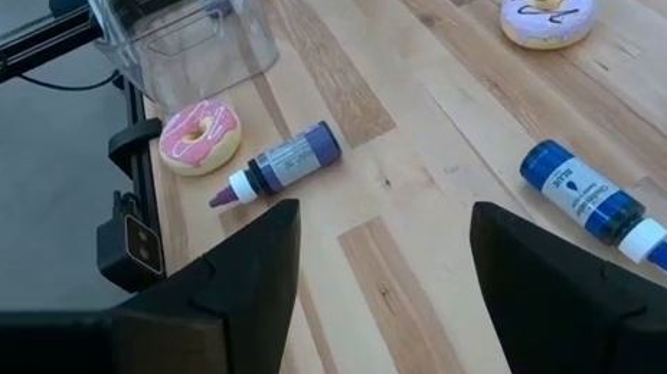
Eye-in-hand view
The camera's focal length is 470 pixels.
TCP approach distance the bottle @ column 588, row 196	17.4 cm
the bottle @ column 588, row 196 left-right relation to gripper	right
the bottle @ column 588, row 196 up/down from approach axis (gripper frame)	down by 8.3 cm
